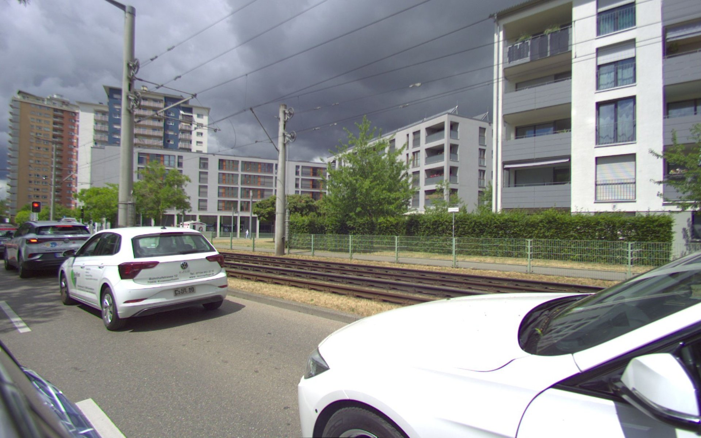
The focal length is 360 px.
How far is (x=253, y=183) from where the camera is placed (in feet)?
258

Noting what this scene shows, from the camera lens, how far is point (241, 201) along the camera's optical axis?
77526 millimetres

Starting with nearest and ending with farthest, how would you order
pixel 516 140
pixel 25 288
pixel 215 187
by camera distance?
pixel 25 288 < pixel 516 140 < pixel 215 187

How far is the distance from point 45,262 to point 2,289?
4.77ft

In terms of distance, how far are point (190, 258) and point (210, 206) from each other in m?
74.2

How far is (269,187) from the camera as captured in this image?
262 feet

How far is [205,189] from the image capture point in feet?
246

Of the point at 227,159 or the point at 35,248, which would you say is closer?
the point at 35,248

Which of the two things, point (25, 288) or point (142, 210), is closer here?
point (25, 288)

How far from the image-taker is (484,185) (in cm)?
4903

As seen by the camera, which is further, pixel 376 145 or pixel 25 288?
pixel 376 145

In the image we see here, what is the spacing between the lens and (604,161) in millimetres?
18340

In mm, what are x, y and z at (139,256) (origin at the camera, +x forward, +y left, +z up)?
(5161, 2915, -535)

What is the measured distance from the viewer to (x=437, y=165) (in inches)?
1861

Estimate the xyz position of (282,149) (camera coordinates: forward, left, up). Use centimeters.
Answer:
(1949, 336, 357)

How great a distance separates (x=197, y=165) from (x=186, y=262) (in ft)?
247

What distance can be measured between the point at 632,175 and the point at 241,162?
70704mm

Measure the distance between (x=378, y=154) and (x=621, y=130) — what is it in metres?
12.3

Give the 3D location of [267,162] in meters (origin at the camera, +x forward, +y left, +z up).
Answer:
(79.71, 16.88, 11.79)

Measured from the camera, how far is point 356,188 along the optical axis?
19.7 meters

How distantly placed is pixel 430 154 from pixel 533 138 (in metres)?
29.9

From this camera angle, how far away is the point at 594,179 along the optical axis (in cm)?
1846

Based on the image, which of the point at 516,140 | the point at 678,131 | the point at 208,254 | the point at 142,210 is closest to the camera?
the point at 208,254
